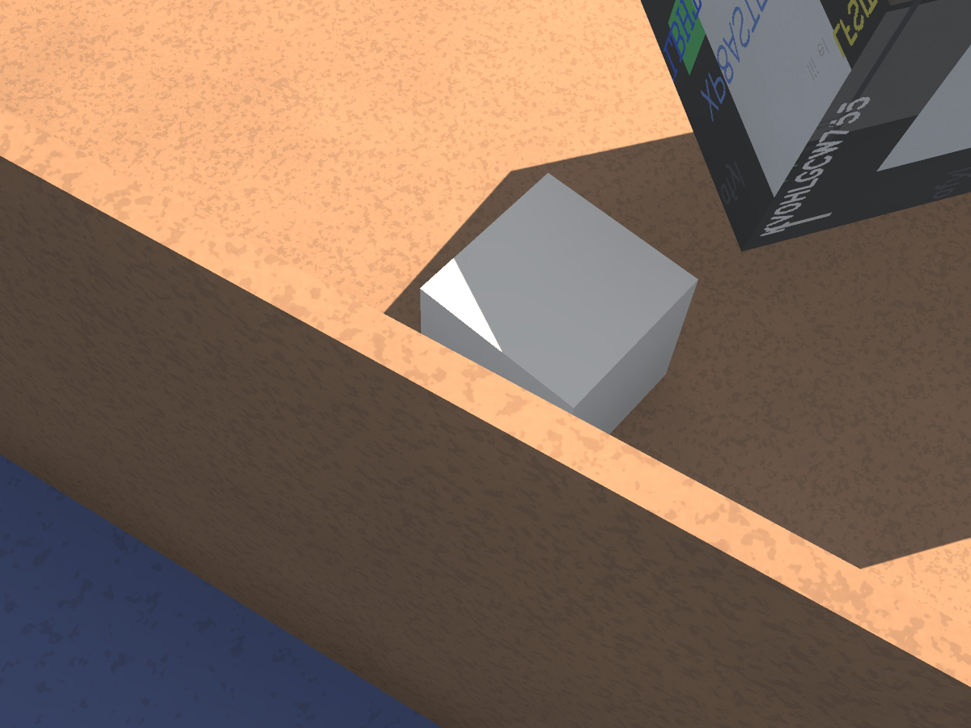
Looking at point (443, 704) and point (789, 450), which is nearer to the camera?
point (443, 704)

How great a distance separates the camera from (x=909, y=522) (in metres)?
0.226

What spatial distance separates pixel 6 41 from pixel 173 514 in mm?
142

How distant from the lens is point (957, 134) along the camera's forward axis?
19.5 cm

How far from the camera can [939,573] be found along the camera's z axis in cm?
22.1

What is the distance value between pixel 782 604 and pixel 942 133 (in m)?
0.120

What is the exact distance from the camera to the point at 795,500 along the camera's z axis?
0.745 feet

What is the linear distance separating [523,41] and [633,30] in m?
0.026

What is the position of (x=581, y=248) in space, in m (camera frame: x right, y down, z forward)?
(0.017, -0.020, 0.212)

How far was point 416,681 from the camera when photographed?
0.625 feet

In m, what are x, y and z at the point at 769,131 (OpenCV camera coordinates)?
(0.045, -0.037, 0.192)

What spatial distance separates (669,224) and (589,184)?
19mm

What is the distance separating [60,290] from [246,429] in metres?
0.026

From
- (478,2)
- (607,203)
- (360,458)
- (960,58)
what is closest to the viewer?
(360,458)

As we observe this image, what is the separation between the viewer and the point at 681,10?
0.705 feet

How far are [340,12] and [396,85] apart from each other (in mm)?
26

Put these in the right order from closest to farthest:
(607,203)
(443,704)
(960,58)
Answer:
(960,58) < (443,704) < (607,203)

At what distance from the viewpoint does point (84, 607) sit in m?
0.215

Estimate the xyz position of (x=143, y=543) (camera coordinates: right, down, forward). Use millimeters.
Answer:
(-62, 33, 221)

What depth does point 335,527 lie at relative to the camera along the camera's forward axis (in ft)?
0.489

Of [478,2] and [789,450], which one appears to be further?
[478,2]

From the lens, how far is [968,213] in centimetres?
26.1
